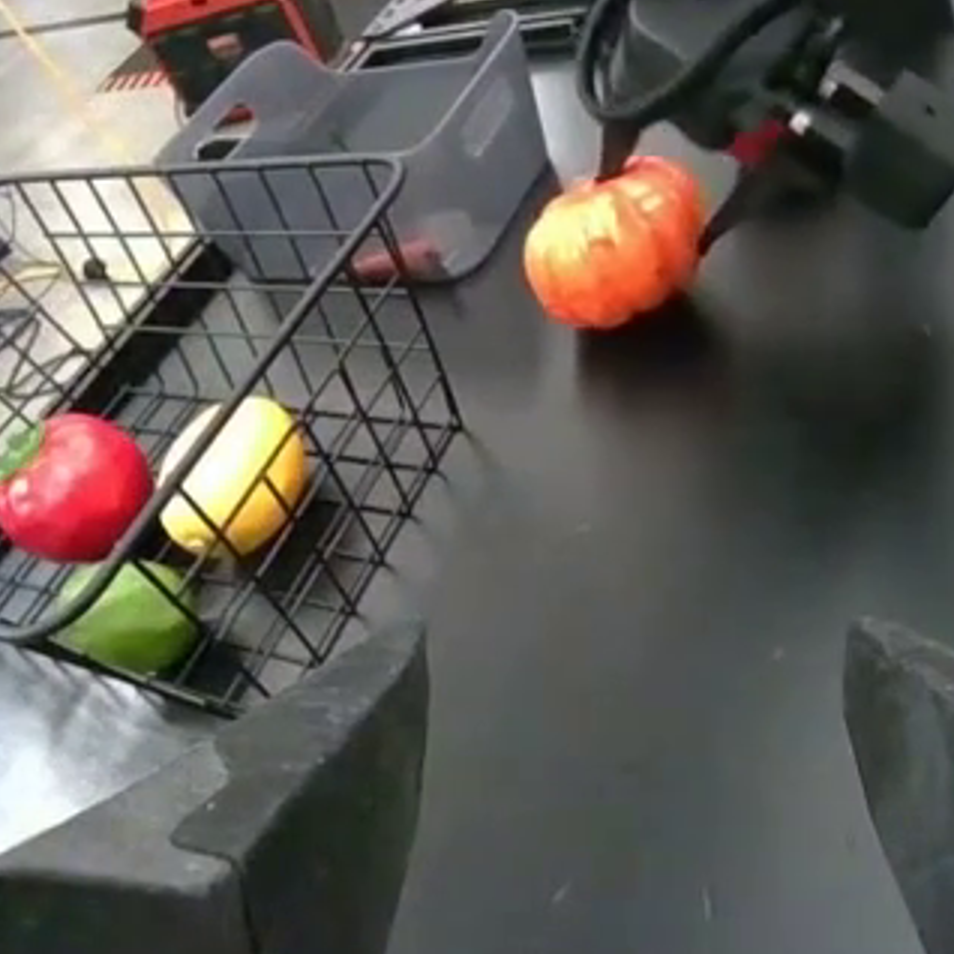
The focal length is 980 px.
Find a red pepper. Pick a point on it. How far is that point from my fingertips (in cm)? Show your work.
Where the fingertips would meet: pixel (641, 658), depth ≈ 11.0 cm
Red pepper: pixel (73, 484), depth ≈ 42.8 cm
Forward = object depth − fingertip depth = 42.8 − 11.0 = 31.8 cm
Right of the fingertips ≈ -22.2 cm
Down from the fingertips ≈ -2.1 cm
Straight-line distance = √(forward² + right² + down²) = √(31.8² + (-22.2)² + (-2.1)²) = 38.8 cm
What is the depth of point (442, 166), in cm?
47.7
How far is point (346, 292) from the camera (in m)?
0.553
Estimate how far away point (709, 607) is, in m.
0.346
